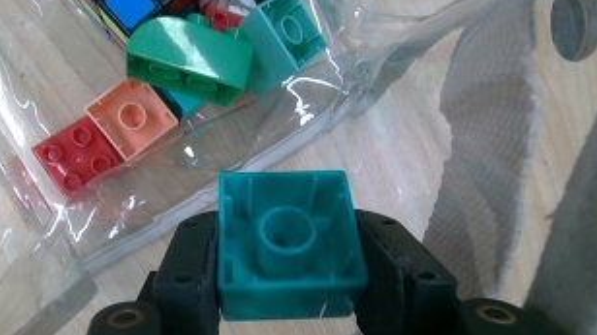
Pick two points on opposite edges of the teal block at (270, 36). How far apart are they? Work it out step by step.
True size ~ 2.9 cm
Edge pixels: (254, 10), (294, 75)
Size in pixels = sqrt((294 - 254)**2 + (75 - 10)**2) = 76 px
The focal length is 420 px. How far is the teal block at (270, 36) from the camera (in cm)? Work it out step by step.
Distance from the camera = focal length * true size / size in pixels = 420 * 2.9 / 76 = 16.0 cm
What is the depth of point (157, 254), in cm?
23.3
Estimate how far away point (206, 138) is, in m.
0.23
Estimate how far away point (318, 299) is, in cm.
9.3
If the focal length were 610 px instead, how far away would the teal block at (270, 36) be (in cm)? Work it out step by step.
Distance from the camera = focal length * true size / size in pixels = 610 * 2.9 / 76 = 23.3 cm
